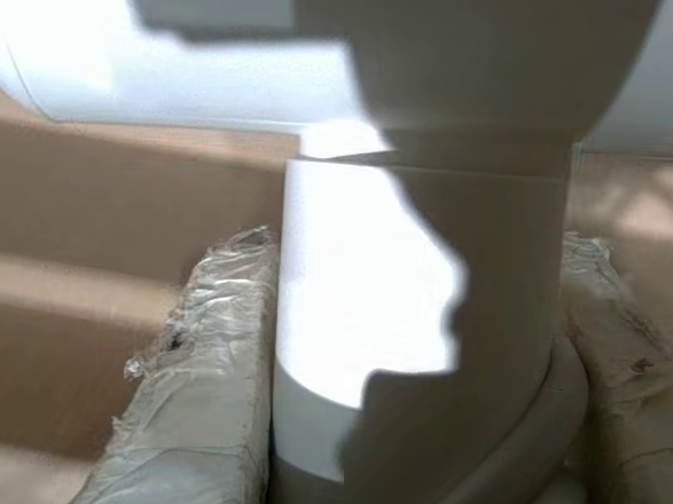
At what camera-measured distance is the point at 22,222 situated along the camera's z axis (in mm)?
305

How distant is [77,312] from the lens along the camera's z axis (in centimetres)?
27.7

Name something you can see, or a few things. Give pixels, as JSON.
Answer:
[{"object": "hair dryer", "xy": [413, 362]}]

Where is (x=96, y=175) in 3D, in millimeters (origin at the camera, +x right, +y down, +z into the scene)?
(-110, -35, 345)

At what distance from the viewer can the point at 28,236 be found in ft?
0.975

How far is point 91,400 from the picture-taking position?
0.241m

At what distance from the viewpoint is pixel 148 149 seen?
1.225 ft

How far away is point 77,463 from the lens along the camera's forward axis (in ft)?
0.744

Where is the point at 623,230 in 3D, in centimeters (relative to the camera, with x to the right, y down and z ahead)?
(14.1, -1.0, 36.2)

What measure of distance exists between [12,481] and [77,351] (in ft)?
0.181

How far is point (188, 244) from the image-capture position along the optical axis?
310mm

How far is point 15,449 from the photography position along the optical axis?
22.2 centimetres
